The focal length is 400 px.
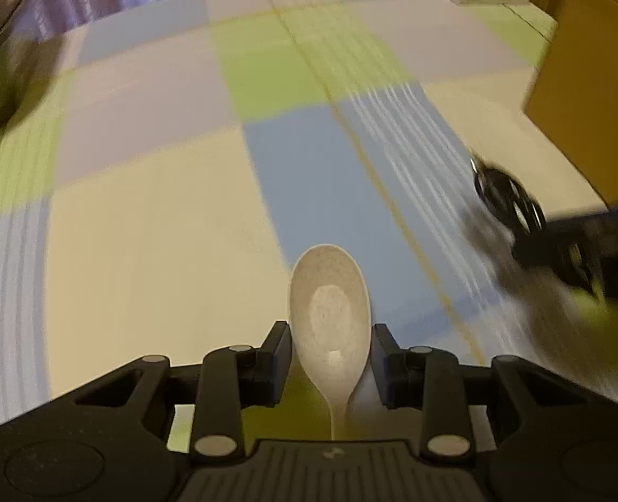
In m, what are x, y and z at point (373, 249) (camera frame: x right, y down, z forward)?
(0.035, -0.001, 0.214)

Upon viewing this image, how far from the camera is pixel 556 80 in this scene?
0.762ft

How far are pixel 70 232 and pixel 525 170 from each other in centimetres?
30.5

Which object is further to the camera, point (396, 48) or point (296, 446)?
point (396, 48)

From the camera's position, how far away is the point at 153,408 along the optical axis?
7.7 centimetres

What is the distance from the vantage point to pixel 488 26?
355 millimetres

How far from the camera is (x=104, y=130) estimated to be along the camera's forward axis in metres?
0.264

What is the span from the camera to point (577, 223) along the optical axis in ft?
0.440

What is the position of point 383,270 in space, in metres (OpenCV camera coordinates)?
(0.039, 0.010, 0.207)

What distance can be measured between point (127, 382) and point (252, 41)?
0.320m

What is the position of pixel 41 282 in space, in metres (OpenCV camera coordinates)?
(-0.161, 0.020, 0.200)

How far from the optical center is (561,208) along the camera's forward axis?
0.752ft

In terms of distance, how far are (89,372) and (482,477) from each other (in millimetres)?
189

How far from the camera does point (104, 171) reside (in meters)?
0.243

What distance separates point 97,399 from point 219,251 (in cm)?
13.9

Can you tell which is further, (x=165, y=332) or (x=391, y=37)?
(x=391, y=37)

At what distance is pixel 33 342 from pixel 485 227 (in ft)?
0.891

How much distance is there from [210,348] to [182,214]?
0.083m

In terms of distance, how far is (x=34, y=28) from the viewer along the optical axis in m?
0.294

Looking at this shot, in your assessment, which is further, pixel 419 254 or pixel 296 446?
pixel 419 254

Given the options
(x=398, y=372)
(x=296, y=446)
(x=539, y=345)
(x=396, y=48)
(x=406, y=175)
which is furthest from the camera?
(x=396, y=48)

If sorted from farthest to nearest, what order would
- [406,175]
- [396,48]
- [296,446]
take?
1. [396,48]
2. [406,175]
3. [296,446]

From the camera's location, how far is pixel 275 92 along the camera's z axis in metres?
0.282
